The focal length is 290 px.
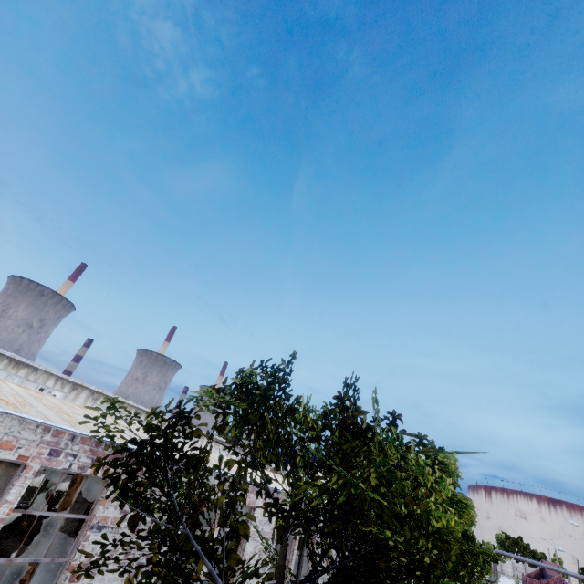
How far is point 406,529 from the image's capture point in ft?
14.2

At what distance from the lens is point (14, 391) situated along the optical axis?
28.0ft

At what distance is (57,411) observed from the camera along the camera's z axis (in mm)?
8047

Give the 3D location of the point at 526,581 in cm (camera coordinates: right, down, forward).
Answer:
(4040, 5001, 5041)

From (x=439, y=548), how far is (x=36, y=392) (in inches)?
497

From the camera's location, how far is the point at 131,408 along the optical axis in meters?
29.4

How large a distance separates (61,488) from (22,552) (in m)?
14.5

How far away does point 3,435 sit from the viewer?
5.71m

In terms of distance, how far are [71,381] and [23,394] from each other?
20782mm

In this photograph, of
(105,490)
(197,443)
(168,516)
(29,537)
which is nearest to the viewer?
(168,516)

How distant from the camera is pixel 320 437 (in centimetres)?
486

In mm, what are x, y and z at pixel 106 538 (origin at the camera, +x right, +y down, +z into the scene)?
(-2626, 3490, 4129)

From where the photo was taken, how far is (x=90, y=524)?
6.79m

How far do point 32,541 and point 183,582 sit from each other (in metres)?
7.88

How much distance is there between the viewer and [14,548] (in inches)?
500

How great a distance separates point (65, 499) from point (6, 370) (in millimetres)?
19297

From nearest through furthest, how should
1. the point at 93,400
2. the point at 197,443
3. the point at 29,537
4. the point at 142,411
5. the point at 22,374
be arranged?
the point at 29,537
the point at 22,374
the point at 93,400
the point at 142,411
the point at 197,443

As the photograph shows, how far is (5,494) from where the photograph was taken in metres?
5.74

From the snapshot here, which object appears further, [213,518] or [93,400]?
[93,400]

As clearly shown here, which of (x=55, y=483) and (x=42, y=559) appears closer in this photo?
(x=42, y=559)

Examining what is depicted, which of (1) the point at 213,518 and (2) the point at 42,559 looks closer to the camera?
(2) the point at 42,559

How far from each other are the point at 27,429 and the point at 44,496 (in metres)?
13.3

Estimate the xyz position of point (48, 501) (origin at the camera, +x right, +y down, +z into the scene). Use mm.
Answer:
(-12095, 10416, 14523)
